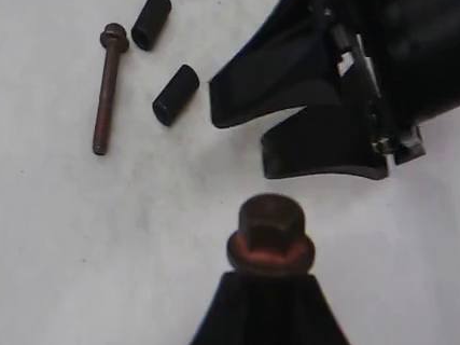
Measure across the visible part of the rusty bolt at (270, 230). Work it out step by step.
Physical size ≈ 1.6 cm
Edges: (270, 194), (270, 274)
Apparent size = 274 - 194 = 80 px
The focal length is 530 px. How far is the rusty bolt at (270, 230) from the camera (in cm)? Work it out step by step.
Depth = focal length · physical size / apparent size = 530 · 1.6 / 80 = 10.6 cm
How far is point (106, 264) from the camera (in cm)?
27.7
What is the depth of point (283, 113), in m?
0.343
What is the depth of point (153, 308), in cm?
27.4
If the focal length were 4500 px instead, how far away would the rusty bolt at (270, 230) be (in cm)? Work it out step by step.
Depth = focal length · physical size / apparent size = 4500 · 1.6 / 80 = 90.0 cm
